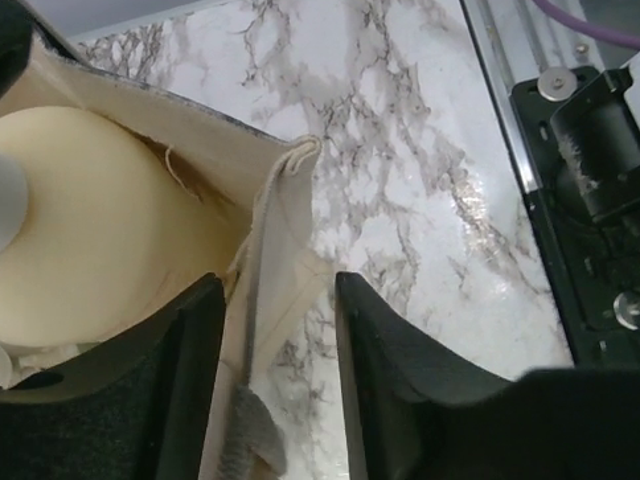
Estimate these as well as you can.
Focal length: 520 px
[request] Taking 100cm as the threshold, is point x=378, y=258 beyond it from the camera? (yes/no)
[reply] no
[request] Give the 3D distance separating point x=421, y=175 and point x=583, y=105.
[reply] 15.3cm
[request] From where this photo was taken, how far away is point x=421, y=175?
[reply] 42.0cm
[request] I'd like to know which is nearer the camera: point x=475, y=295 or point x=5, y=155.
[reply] point x=5, y=155
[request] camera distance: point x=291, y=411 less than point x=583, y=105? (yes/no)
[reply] no
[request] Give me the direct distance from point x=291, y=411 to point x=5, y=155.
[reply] 30.6cm
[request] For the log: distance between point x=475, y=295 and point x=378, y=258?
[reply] 7.7cm
